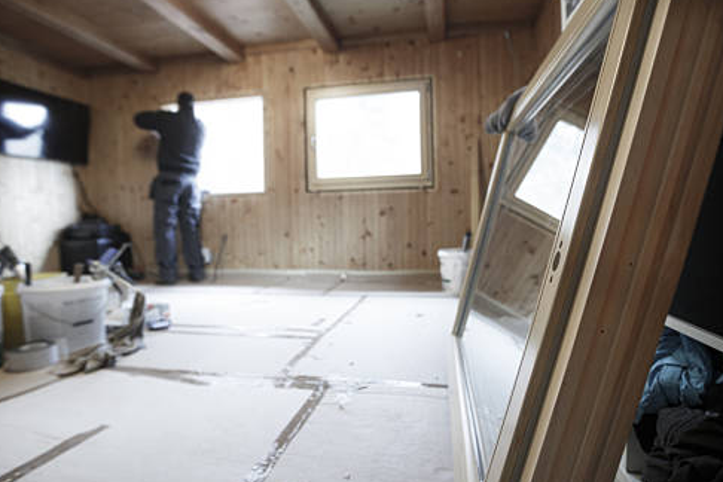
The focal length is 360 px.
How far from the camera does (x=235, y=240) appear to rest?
4.01m

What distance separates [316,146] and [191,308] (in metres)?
2.08

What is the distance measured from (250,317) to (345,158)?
84.1 inches

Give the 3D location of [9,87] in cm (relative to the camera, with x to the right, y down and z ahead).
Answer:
(-332, -145, 355)

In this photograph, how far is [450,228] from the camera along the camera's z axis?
3552 mm

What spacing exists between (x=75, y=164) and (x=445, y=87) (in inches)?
164

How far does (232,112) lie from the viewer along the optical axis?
403 centimetres

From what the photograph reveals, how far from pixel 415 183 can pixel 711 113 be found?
3.28m

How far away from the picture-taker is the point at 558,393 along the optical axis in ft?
1.22

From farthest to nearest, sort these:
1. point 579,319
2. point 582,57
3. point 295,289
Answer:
point 295,289 > point 582,57 > point 579,319

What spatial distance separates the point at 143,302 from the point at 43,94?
139 inches

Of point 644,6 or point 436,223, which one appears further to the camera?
point 436,223

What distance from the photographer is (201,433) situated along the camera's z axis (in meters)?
0.93

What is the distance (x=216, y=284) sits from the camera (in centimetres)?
346

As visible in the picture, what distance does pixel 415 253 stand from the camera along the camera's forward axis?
142 inches

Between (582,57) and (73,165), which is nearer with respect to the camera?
(582,57)

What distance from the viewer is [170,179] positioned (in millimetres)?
3555

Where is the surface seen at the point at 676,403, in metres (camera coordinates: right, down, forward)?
(0.56, 0.29, 0.61)

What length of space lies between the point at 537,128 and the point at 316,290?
2.11 meters

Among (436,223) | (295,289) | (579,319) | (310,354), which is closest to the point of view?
(579,319)

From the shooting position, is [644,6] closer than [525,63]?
Yes

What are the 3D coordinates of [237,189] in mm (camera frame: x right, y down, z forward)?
(-1354, -560, 4014)

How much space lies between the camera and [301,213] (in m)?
3.86
